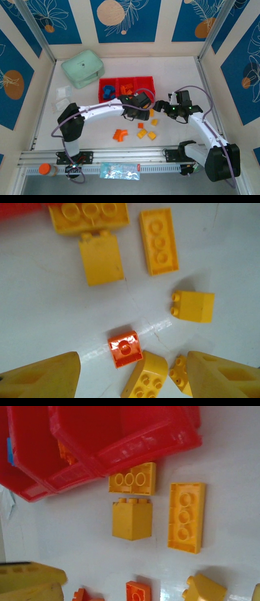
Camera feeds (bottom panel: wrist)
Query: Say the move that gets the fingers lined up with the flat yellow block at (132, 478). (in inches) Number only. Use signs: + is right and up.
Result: (-1.1, +0.9)
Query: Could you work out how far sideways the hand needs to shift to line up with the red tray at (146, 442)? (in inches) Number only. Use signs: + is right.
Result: -0.4
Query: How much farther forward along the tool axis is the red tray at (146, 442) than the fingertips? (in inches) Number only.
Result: 4.2
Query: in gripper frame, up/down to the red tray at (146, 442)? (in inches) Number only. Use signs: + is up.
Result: +2.4
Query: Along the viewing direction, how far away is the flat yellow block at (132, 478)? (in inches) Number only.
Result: 8.2
